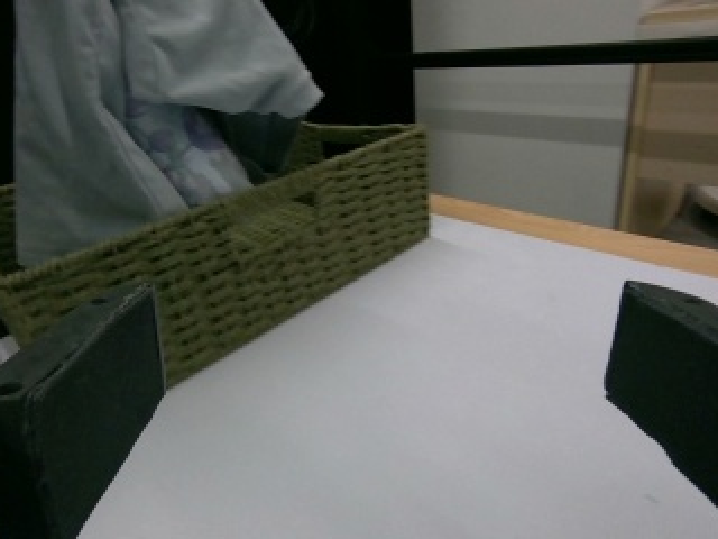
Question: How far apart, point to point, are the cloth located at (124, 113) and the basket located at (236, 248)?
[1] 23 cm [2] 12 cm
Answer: 2

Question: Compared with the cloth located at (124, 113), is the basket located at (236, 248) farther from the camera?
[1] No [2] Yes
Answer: 2

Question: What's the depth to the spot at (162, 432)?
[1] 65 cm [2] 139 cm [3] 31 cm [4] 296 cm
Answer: 3

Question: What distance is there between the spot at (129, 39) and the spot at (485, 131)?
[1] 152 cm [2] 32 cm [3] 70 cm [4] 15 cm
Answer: 1

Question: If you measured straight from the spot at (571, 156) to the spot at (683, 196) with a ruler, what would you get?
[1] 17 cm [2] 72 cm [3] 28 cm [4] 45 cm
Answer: 2

